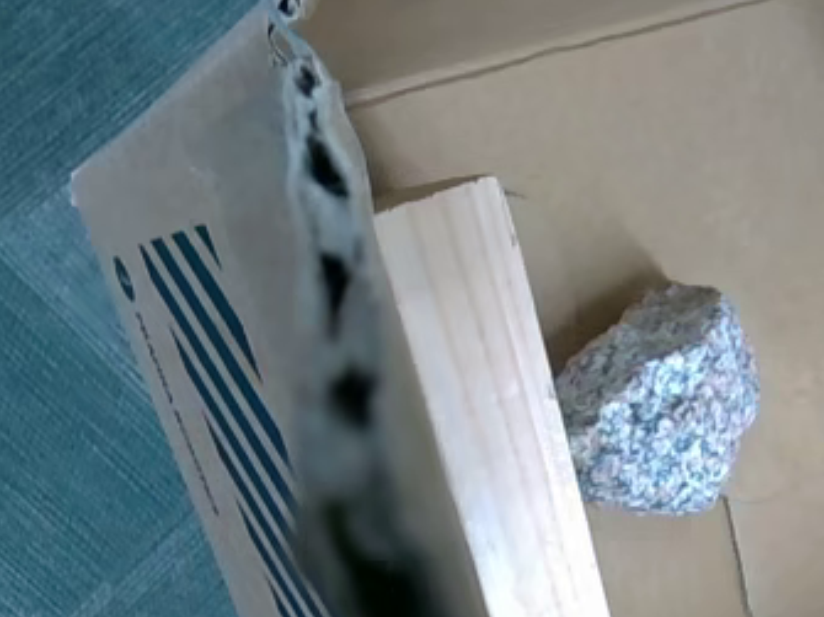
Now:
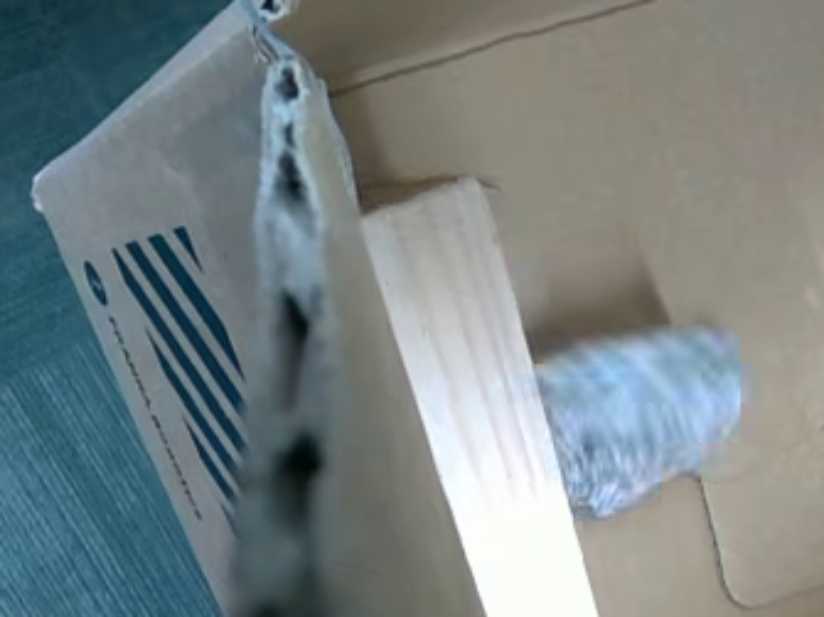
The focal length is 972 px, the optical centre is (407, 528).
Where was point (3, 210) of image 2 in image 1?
out of view
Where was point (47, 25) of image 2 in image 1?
out of view
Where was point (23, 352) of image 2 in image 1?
out of view
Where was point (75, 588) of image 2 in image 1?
out of view
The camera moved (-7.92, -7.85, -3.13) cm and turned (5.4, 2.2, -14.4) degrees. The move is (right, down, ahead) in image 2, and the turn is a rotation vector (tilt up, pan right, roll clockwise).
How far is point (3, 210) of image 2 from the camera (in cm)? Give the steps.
Same point in image 1: out of view, so can't triangulate
Depth by eye ≈ 24.8 cm
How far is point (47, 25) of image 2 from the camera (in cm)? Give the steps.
Same point in image 1: out of view, so can't triangulate
Depth by eye ≈ 24.8 cm
